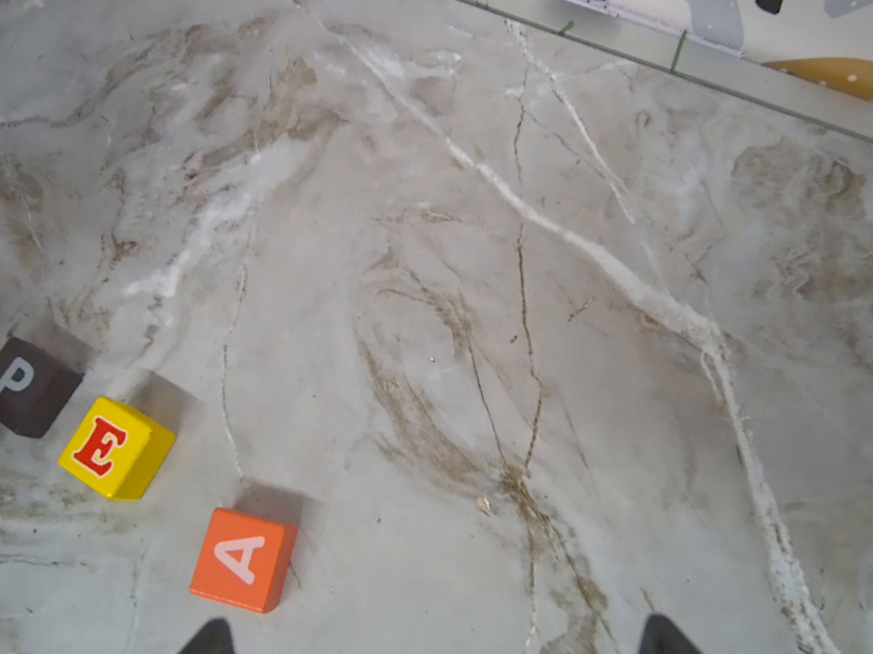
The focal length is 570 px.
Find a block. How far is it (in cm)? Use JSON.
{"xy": [121, 442], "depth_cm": 22.1}
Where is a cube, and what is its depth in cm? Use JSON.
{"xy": [24, 386], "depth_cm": 23.6}
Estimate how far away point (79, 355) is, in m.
0.254
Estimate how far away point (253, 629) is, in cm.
21.5
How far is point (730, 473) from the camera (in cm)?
21.9
